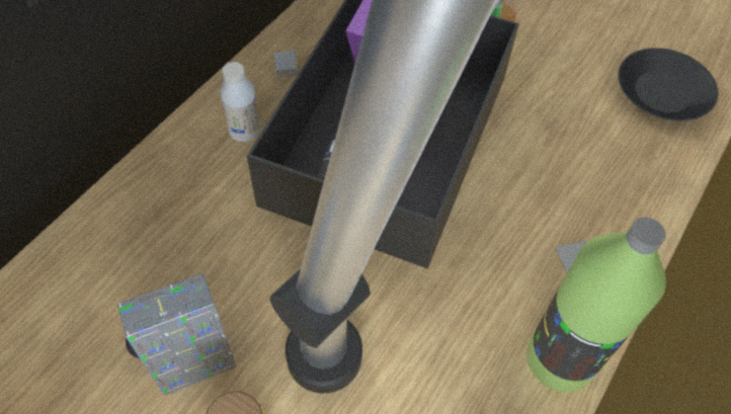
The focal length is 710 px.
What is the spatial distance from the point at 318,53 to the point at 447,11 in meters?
0.754

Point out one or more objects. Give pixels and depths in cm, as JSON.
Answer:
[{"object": "plate", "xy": [668, 84], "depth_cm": 115.4}, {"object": "block", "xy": [285, 63], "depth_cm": 114.2}, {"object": "bottle", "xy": [598, 305], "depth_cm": 68.9}]

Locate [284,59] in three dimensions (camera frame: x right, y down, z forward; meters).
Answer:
(-0.132, -0.239, 1.147)

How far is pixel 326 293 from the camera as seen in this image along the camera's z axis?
650 millimetres

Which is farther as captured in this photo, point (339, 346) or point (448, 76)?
point (339, 346)

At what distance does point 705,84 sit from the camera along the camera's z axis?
113.8cm

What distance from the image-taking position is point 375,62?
0.350 m

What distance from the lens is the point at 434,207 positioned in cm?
101.5

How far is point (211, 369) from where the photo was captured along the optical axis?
855mm

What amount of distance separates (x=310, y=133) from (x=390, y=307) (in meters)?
0.310

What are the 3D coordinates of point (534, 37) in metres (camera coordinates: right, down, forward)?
(0.291, -0.292, 1.212)

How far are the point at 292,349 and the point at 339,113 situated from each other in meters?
0.406

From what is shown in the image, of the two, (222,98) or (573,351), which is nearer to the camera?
(573,351)

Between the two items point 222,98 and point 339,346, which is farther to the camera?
point 222,98

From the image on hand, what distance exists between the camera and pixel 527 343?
0.909 m

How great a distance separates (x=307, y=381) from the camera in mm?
842

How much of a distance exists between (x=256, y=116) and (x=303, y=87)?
88 millimetres

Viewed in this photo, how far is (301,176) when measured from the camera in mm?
899
